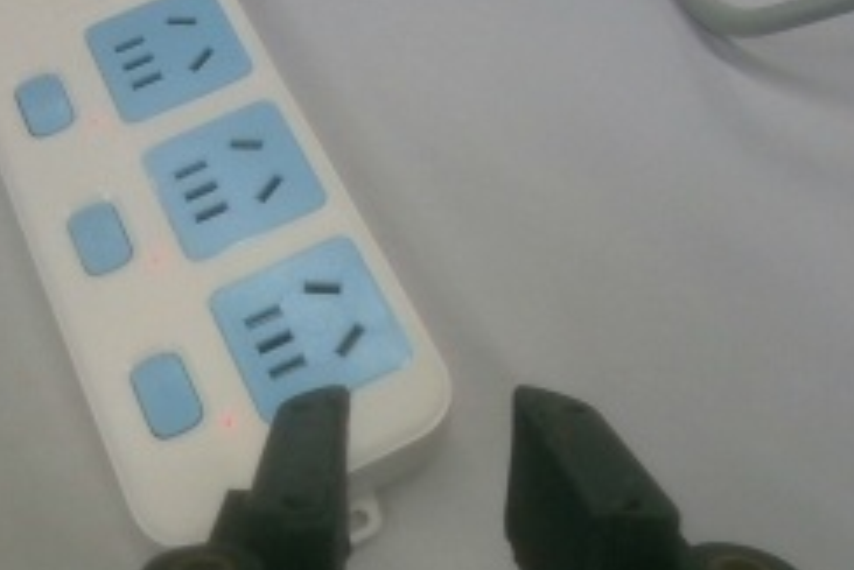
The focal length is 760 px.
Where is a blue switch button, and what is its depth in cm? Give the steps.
Location: (159, 375)
Opposite edges: (140, 405), (192, 384)
Size in pixels = sqrt((192 - 140)**2 + (405 - 384)**2) = 56 px
Real size ~ 1.2 cm
Distance = focal length * real size / size in pixels = 760 * 1.2 / 56 = 16.3 cm
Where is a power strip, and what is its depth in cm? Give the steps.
Location: (222, 285)
Opposite edges: (54, 301), (344, 190)
Size in pixels = sqrt((344 - 54)**2 + (301 - 190)**2) = 311 px
Real size ~ 6.9 cm
Distance = focal length * real size / size in pixels = 760 * 6.9 / 311 = 16.9 cm
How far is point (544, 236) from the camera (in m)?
0.199
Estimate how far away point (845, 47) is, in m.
0.214
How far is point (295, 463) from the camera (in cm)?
8.8
